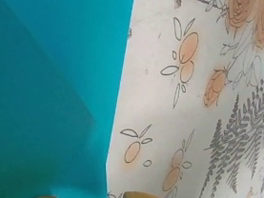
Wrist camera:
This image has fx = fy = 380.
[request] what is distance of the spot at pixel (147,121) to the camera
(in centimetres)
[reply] 13.2 centimetres or so.
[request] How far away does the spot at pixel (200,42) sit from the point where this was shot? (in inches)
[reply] Its depth is about 5.7 inches.
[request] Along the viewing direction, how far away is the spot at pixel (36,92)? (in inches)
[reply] Roughly 3.2 inches from the viewpoint.
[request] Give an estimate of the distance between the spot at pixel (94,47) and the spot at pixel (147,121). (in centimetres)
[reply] About 4.8 centimetres.
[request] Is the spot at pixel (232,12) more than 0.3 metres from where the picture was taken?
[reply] no
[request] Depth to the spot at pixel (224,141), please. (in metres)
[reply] Looks like 0.209 metres.
